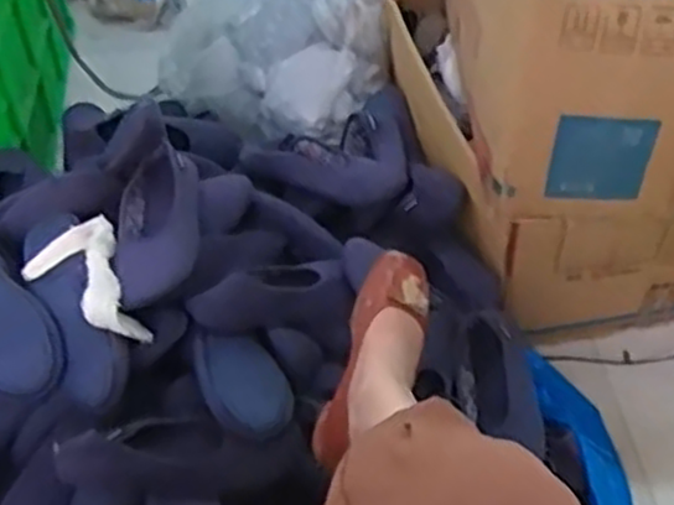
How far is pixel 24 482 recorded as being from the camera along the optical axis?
985 mm

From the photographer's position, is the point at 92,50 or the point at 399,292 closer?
the point at 399,292

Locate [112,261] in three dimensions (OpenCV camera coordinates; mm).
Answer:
(-259, 11, 1009)

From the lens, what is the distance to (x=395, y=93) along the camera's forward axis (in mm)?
1551

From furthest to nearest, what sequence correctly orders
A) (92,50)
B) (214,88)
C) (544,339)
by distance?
(92,50)
(214,88)
(544,339)

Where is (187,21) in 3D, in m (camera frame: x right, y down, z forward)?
(-0.296, -0.459, 1.734)

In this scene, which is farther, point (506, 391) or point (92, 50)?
point (92, 50)

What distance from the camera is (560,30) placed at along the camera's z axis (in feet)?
2.911

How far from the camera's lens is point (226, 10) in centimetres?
168.7

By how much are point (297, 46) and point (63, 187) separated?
641mm

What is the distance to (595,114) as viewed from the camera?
3.100 ft

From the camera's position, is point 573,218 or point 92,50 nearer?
point 573,218

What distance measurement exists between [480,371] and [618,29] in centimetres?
46.9

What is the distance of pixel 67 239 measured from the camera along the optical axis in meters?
1.022

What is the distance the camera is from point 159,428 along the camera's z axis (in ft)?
3.219

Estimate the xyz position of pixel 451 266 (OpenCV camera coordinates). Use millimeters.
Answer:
(154, 19, 1163)

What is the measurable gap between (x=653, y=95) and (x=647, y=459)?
51.5cm

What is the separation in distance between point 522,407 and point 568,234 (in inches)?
9.20

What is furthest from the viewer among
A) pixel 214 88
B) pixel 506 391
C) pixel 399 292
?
pixel 214 88

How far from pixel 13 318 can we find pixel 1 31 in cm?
62.5

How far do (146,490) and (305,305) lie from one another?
0.296 meters

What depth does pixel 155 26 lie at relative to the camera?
1968 millimetres

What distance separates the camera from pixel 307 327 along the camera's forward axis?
1113 millimetres
